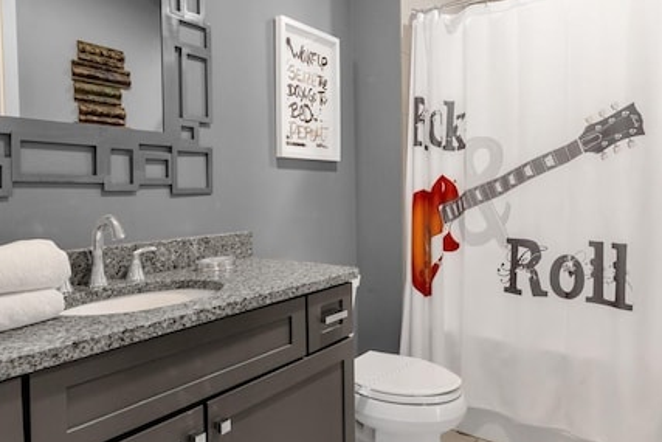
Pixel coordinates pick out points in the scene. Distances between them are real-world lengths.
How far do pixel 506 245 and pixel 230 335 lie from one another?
4.37ft

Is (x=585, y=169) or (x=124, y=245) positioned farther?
(x=585, y=169)

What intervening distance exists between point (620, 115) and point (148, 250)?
174cm

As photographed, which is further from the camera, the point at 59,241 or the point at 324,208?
the point at 324,208

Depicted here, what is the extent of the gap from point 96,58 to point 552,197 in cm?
171

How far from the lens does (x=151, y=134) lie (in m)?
1.47

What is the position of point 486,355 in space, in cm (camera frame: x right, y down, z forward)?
(69, 59, 203)

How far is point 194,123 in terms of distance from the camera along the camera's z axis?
1589 millimetres

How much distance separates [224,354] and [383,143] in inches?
58.2

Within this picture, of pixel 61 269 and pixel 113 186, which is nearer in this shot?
pixel 61 269

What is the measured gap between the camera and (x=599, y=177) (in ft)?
5.67

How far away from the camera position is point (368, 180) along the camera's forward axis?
2.33 meters

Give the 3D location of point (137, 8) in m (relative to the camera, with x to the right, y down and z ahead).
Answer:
(-0.61, -0.67, 1.43)

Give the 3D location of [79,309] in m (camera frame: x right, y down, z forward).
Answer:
(-0.62, 0.22, 1.18)

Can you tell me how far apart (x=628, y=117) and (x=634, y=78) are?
0.47 feet

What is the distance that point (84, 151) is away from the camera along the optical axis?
4.37 ft

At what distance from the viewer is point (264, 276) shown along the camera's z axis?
4.39ft

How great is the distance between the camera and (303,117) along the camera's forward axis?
6.56ft

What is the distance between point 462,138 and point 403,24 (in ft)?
2.08

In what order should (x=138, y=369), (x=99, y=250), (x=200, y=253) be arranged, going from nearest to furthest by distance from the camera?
(x=138, y=369)
(x=99, y=250)
(x=200, y=253)

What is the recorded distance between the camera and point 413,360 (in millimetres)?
1916

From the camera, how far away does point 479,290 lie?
6.65 ft

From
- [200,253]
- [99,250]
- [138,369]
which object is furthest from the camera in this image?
[200,253]
